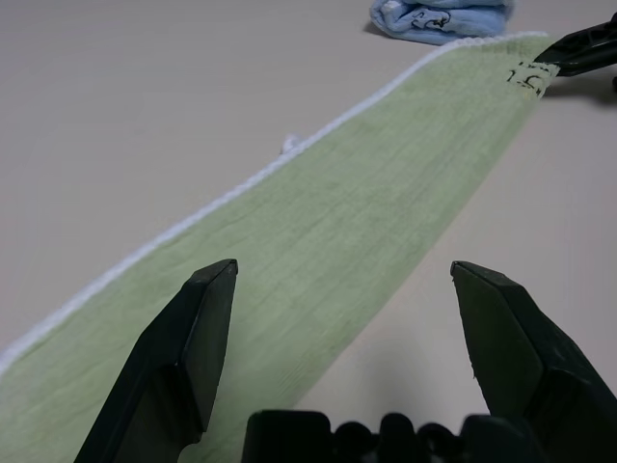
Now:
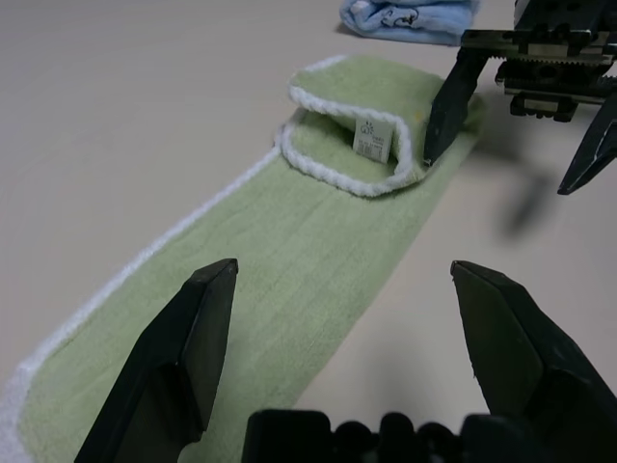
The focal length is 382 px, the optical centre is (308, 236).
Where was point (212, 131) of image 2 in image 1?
[220, 130]
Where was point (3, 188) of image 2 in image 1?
out of view
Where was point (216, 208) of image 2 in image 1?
[211, 215]
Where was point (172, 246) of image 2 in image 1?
[159, 253]
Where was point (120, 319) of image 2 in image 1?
[93, 328]
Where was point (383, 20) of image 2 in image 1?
[413, 22]
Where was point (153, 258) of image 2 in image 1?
[138, 263]
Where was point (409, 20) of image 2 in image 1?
[440, 23]
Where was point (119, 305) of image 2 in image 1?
[95, 312]
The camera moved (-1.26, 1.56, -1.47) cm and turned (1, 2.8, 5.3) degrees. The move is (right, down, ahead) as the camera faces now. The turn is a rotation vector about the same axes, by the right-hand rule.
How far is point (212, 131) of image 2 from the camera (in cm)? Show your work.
Same point in image 1: (220, 130)
Lens distortion: small
Corrected for the turn = (220, 130) rotated by (-1, -2.8, -5.3) degrees = (191, 145)
Parallax in x = 191 - 212 = -21 px
Pixels from centre = 191 - 308 = -117 px
Depth = (focal length × move right - pixels from centre × move ahead) / parallax = (382 × (-1.26) - (-117) × (-1.47)) / (-21) = (-481.32 - 171.99) / (-21) = -653.31 / (-21) = 31.1 cm
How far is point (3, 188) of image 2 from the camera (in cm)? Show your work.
Same point in image 1: out of view, so can't triangulate
Depth ≈ 27.0 cm
